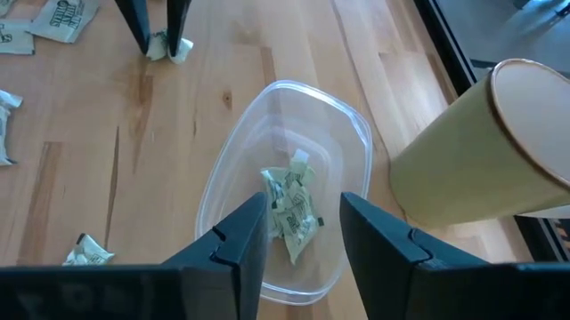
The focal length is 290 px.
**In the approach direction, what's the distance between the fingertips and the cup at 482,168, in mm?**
Around 65 mm to go.

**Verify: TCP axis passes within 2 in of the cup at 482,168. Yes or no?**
No.

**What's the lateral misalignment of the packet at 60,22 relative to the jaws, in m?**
Maybe 0.195 m to the left.

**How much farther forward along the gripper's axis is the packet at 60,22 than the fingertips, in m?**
Approx. 0.164 m.

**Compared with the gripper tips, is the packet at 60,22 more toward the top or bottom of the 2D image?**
The packet at 60,22 is closer to the top edge than the gripper tips.

